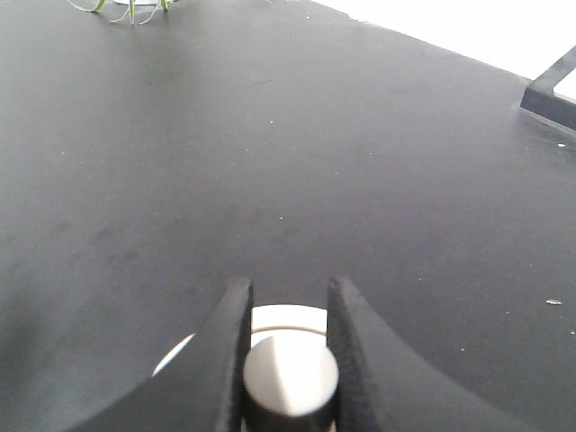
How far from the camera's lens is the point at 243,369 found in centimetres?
8.8

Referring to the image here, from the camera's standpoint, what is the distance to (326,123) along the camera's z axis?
45.0 cm

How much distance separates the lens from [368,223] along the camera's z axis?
0.322 m

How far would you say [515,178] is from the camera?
37.9cm

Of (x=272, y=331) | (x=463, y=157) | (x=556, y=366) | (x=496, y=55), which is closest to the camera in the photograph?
(x=272, y=331)

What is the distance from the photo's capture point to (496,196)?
0.359m

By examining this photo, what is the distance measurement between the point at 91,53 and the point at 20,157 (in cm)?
28.5

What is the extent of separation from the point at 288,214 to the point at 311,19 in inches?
21.96

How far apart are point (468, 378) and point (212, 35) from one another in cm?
61.9

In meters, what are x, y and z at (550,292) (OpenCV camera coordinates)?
(0.163, 0.056, 0.281)

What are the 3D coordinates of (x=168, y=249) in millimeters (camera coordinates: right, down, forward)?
(-80, 31, 296)

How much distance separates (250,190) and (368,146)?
0.126 metres

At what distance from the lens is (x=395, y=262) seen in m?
0.294

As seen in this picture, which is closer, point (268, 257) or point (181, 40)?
point (268, 257)

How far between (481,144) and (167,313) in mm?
322

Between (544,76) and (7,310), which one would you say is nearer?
(7,310)

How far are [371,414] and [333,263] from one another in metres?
0.228

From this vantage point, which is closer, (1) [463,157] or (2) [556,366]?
(2) [556,366]

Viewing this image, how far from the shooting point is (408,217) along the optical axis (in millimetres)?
330

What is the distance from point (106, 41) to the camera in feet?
2.190

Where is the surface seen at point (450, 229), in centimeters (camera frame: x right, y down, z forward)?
(11.7, 2.0, 32.4)

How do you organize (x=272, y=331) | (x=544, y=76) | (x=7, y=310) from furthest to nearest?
(x=544, y=76)
(x=7, y=310)
(x=272, y=331)

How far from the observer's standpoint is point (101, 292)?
26.9 centimetres
